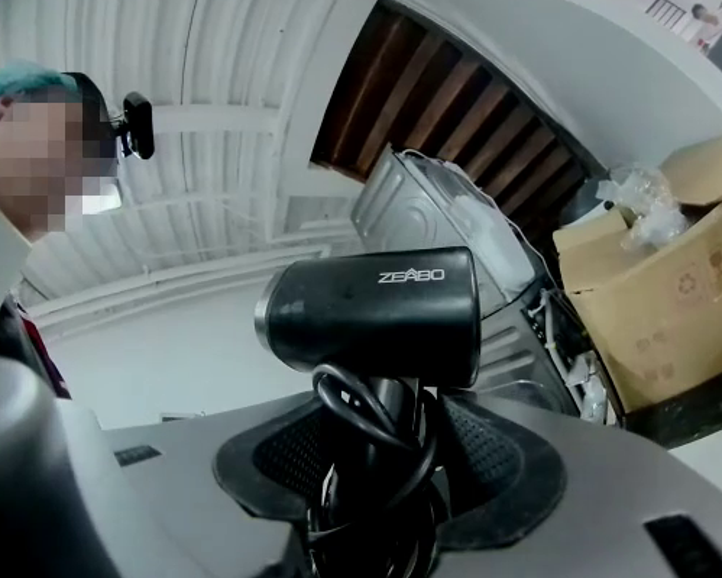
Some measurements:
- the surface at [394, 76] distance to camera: 111 centimeters
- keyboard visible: Nope
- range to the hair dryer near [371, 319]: 10 centimeters
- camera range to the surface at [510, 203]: 175 centimeters
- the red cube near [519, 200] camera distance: Not in this picture
